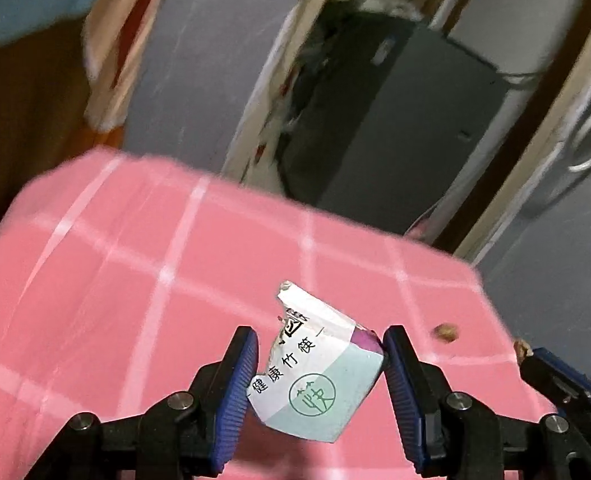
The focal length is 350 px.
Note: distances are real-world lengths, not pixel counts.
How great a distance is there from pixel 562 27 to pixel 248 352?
144.9cm

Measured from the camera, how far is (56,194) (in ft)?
0.680

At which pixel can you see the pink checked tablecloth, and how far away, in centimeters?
(90, 295), 16.0 centimeters

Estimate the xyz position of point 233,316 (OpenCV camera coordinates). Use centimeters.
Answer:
(-3.9, 4.8, 21.1)

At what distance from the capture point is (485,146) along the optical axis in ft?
3.656

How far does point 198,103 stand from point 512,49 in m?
1.262

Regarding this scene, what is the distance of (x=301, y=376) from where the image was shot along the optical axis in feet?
0.315

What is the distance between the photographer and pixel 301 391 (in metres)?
0.096

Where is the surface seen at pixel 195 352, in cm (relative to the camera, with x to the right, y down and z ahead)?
(-5.5, 6.1, 17.6)

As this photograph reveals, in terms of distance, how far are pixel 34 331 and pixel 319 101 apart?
4.522 ft

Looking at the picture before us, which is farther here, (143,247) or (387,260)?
(387,260)

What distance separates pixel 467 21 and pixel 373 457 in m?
1.880

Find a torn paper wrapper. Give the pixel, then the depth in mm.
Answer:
(315, 374), 96 mm

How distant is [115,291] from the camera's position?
0.172 metres

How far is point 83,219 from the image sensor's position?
0.190 m

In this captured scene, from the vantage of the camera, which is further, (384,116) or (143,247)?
(384,116)

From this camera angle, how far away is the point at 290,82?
4.742 ft

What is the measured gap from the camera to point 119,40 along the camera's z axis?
296 millimetres

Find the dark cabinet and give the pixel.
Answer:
(404, 110)

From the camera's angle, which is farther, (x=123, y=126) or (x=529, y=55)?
(x=529, y=55)
